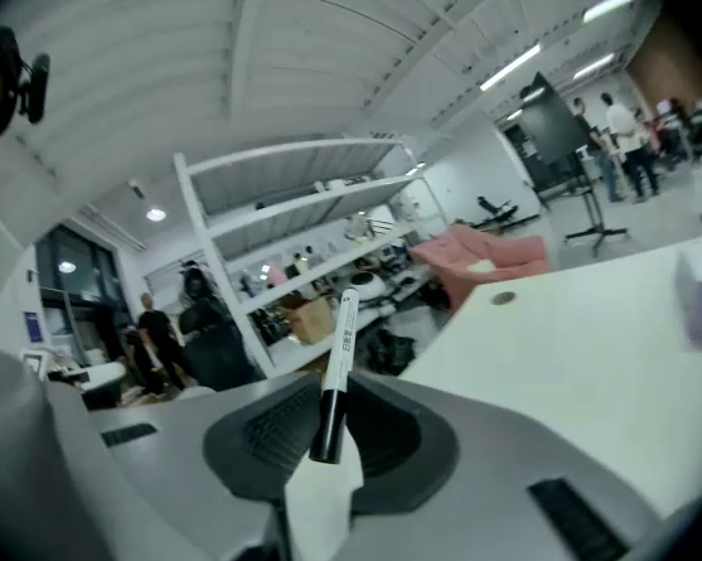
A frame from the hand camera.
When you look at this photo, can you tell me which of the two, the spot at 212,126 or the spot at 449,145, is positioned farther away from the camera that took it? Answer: spot at 449,145
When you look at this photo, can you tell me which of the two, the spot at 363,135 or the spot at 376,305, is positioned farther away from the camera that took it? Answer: spot at 363,135
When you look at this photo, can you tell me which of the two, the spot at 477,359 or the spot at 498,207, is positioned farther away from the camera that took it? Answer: spot at 498,207
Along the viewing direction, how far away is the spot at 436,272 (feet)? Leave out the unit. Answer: 3.8
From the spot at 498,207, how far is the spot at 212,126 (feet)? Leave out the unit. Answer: 17.5
